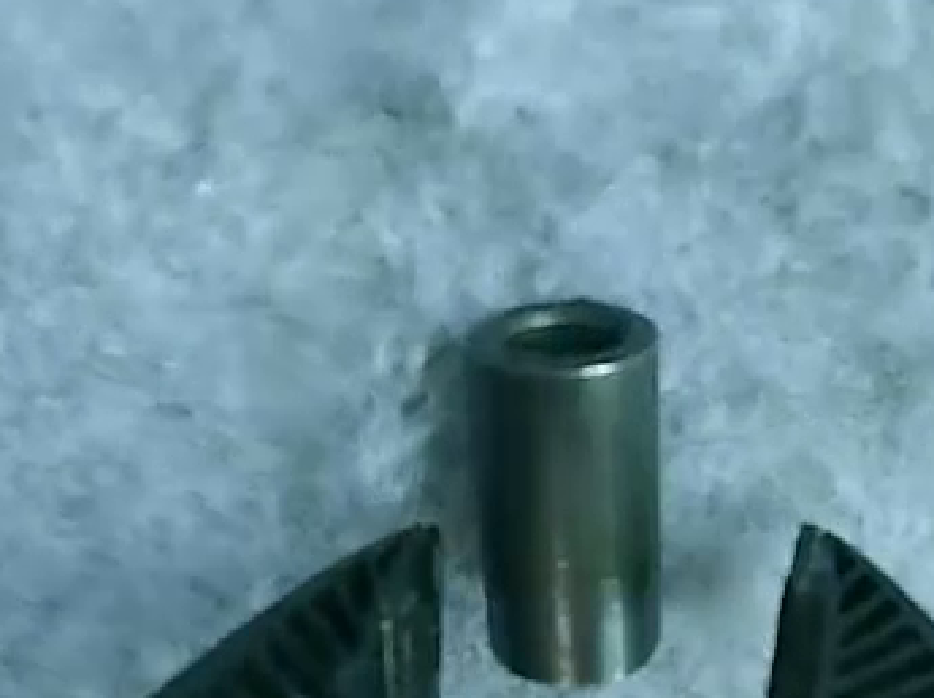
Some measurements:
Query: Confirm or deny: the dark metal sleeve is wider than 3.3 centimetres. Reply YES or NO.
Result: NO
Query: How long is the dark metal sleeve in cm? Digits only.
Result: 3.9
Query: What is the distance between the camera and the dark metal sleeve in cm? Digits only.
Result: 11.0
